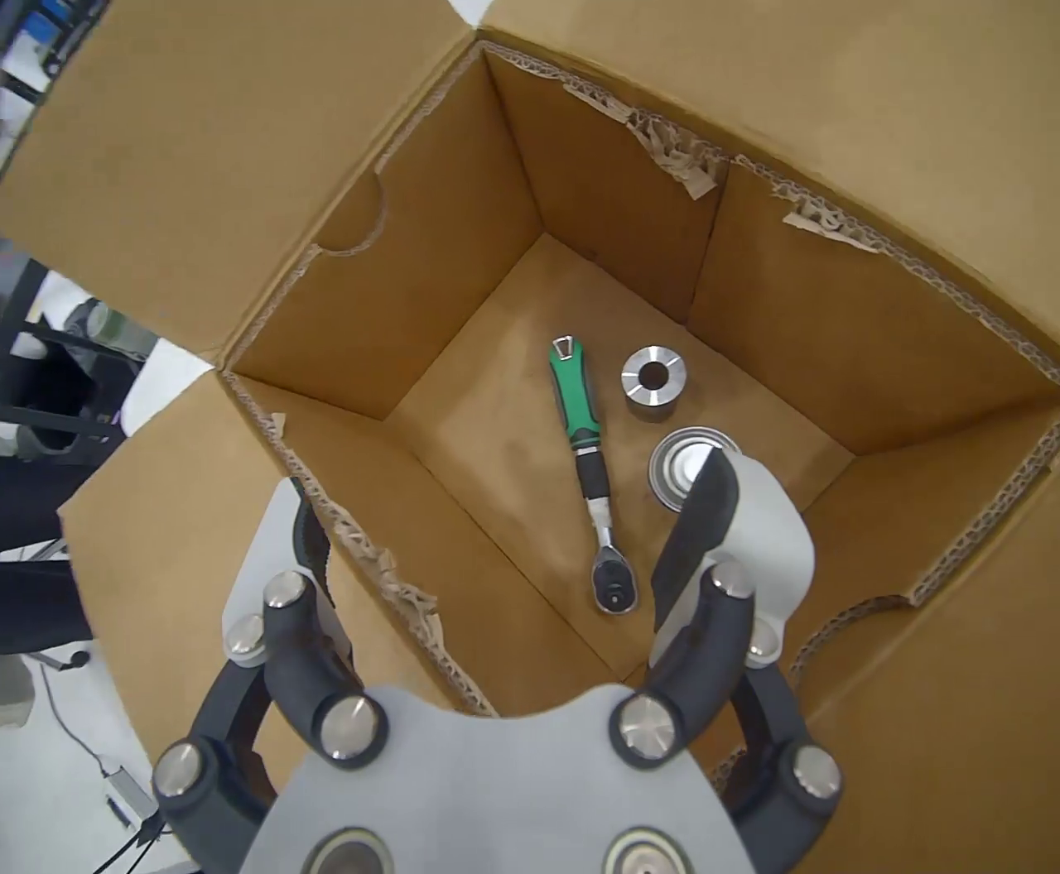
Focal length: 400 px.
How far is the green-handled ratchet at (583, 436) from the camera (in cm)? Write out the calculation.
Actual size: about 19.5 cm
Edge pixels: (564, 336), (619, 614)
Apparent size = sqrt((619 - 564)^2 + (614 - 336)^2) = 283 px
Distance from the camera = focal length * actual size / apparent size = 400 * 19.5 / 283 = 27.6 cm
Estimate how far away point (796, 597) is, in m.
0.080
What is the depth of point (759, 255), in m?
0.170
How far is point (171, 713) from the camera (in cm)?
16.4
